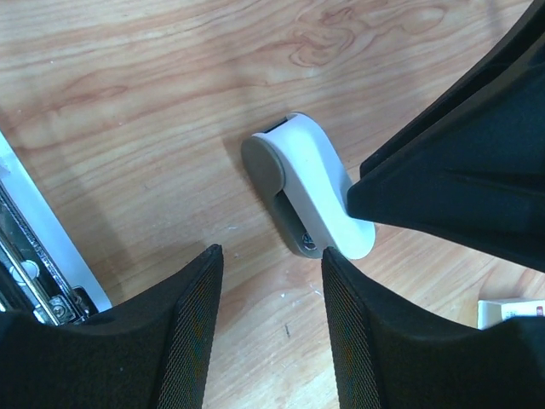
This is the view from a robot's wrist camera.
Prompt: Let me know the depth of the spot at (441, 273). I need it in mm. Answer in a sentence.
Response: Along the camera's viewing axis, the spot at (441, 273) is 227 millimeters out.

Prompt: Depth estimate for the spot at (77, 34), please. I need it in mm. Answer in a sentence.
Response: The distance between the lens and the spot at (77, 34) is 134 millimeters.

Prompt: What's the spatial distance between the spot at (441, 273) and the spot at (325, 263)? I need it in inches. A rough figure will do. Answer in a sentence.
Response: As the crow flies, the spot at (441, 273) to the spot at (325, 263) is 5 inches.

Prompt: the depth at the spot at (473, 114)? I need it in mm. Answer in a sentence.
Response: The distance between the lens and the spot at (473, 114) is 103 millimeters.

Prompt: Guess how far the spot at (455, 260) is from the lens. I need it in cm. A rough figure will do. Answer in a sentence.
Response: The spot at (455, 260) lies at roughly 23 centimeters from the camera.

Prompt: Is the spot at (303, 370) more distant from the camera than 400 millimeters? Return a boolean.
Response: false

